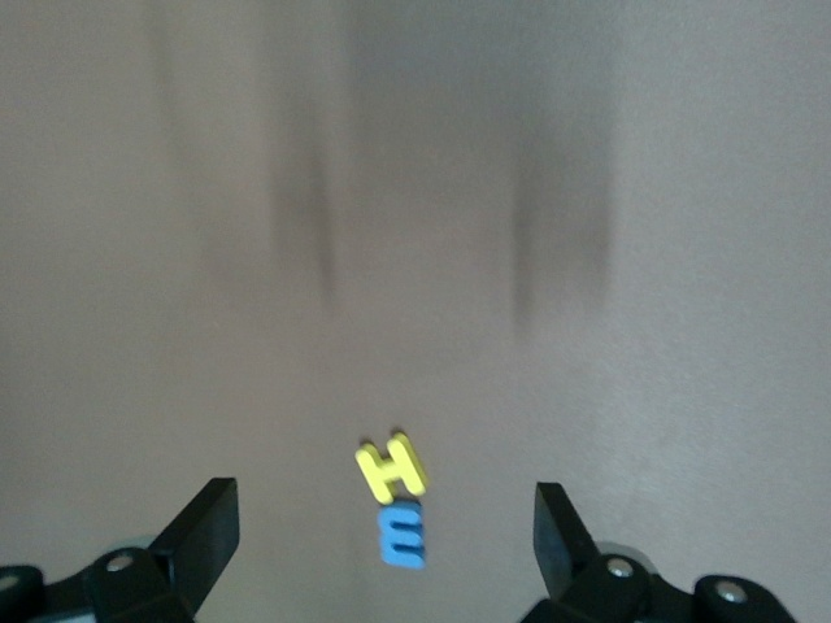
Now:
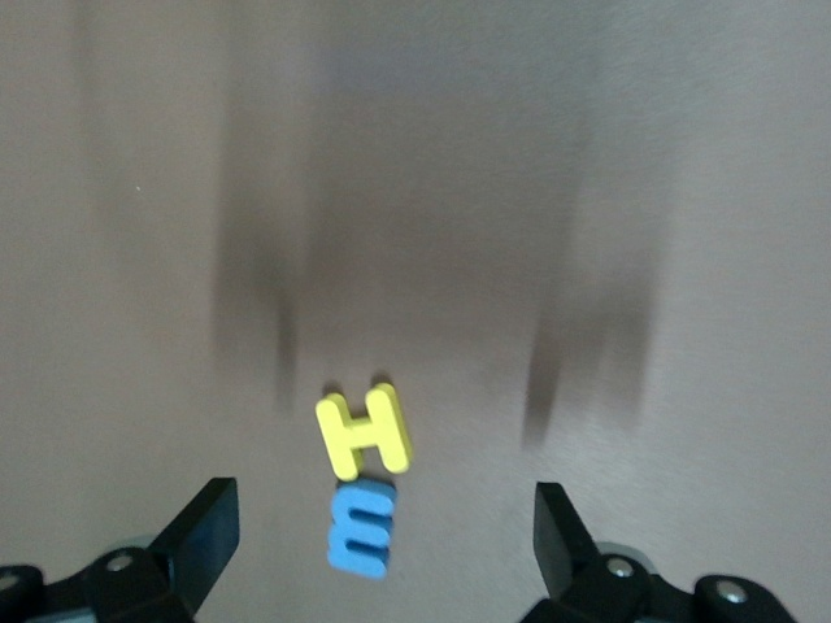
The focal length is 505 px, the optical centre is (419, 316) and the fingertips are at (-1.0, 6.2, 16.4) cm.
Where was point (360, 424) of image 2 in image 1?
[387, 463]
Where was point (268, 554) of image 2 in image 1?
[339, 558]
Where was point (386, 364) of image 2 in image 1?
[399, 420]
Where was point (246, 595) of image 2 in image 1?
[329, 589]
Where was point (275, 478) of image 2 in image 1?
[336, 505]
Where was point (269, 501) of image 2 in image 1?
[335, 522]
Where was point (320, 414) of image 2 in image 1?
[358, 459]
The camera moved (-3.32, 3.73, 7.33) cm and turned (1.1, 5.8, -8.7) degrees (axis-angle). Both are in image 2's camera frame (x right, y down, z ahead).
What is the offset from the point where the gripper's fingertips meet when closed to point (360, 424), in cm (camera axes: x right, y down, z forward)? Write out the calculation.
Match in image 1: (387, 463)
Lens distortion: small
Corrected for the turn = (387, 463) rotated by (-1.1, -5.8, 8.7) degrees = (312, 465)
Disparity in x = 312 - 360 = -48 px
Pixels from centre = 312 - 419 = -107 px
Depth = (focal length * move right - pixels from centre * move ahead) / disparity = (505 * (-3.32) - (-107) * 7.33) / (-48) = (-1676.6 - (-784.31)) / (-48) = -892.29 / (-48) = 18.6 cm
Right of the camera = (x - centre x) * depth / focal length = (360 - 419) * 18.6 / 505 = -2.2 cm
Down from the camera = (y - centre y) * depth / focal length = (424 - 316) * 18.6 / 505 = 4.0 cm
From the fingertips = (right, down, depth) - fingertips = (-2.2, 4.0, 18.6) - (-1.0, 6.2, 16.4) = (-1.2, -2.2, 2.2) cm
Would closing now pinch that exact spot? no
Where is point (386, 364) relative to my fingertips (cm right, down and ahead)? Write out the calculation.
Match in image 1: (399, 420)
Lens distortion: small
Corrected for the turn = (399, 420) rotated by (-1.1, -5.8, 8.7) degrees = (331, 423)
Disparity in y = 423 - 364 = 59 px
Pixels from centre = 423 - 316 = 107 px
Depth = (focal length * move down - pixels from centre * move ahead) / disparity = (505 * 3.73 - 107 * 7.33) / 59 = (1883.65 - 784.31) / 59 = 1099.34 / 59 = 18.6 cm
Right of the camera = (x - centre x) * depth / focal length = (386 - 419) * 18.6 / 505 = -1.2 cm
Down from the camera = (y - centre y) * depth / focal length = (364 - 316) * 18.6 / 505 = 1.8 cm
From the fingertips = (right, down, depth) - fingertips = (-1.2, 1.8, 18.6) - (-1.0, 6.2, 16.4) = (-0.2, -4.4, 2.2) cm
Would closing now pinch that exact spot? no
